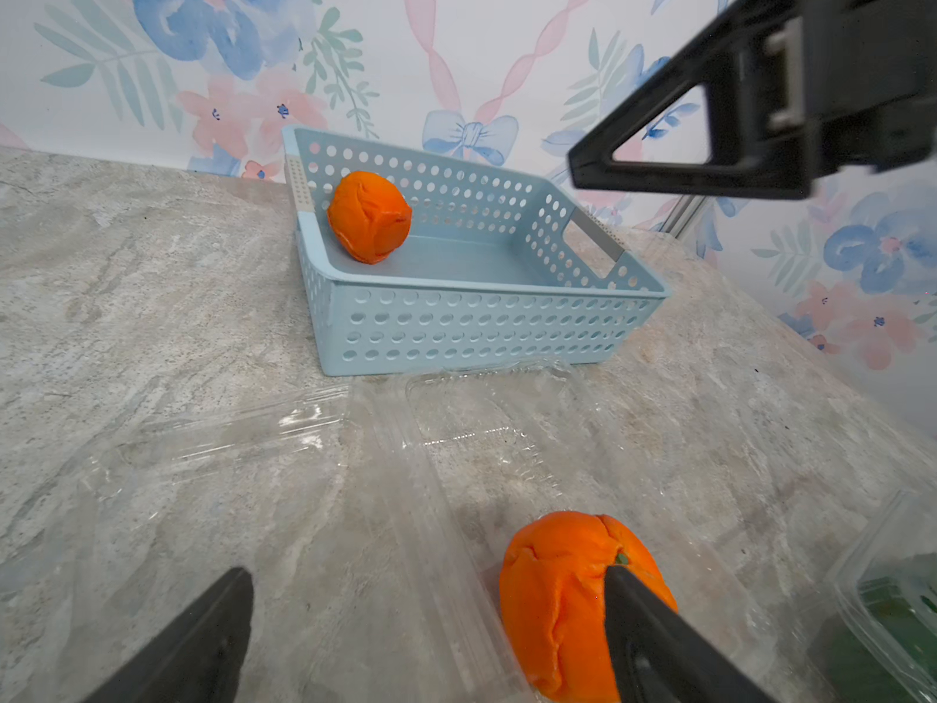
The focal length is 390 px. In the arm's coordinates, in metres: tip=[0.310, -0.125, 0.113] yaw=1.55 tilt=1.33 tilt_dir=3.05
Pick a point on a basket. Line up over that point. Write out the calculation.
Basket: pixel (484, 328)
Spot straight below the gripper: (361, 688)
Offset right in the image: about 0.055 m
Offset up in the image: about 0.186 m
Image right, in the arm's axes = (cos(yaw), sin(yaw)) = (cos(1.55), sin(1.55)) = (0.021, 1.000)
Image up, in the arm's axes = (-sin(yaw), cos(yaw)) = (-1.000, 0.021)
Move = offset right * image right + offset up * image up = 0.055 * (0.021, 1.000) + 0.186 * (-1.000, 0.021) = (-0.185, 0.059) m
Target = tip + move = (0.310, -0.125) + (-0.185, 0.059) = (0.125, -0.066) m
Length of the move = sqrt((-0.185)^2 + 0.059^2) = 0.194 m
Lined up before moving (within 0.02 m)? 0.194 >= 0.02, so no
